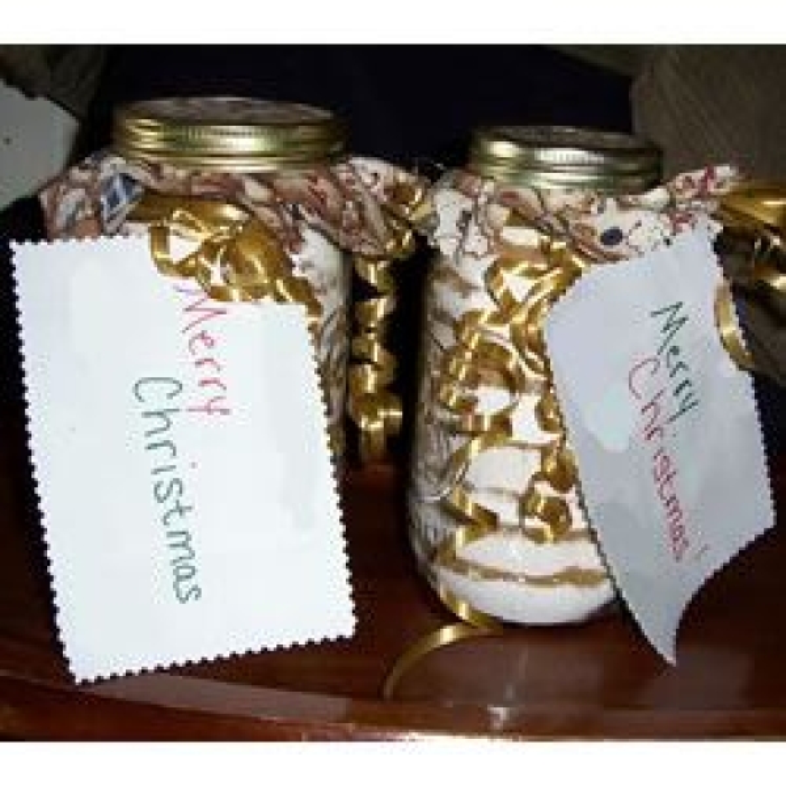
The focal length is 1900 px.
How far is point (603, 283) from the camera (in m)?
0.655
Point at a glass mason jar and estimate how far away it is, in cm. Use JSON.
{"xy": [506, 377], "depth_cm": 67.3}
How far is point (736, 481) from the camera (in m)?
0.718
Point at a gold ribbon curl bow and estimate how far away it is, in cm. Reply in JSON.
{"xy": [497, 431], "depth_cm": 67.8}
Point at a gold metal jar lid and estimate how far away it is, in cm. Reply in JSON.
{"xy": [228, 134], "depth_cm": 65.6}
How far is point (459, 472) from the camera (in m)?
0.687
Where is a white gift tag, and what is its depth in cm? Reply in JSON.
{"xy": [176, 465], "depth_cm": 65.1}
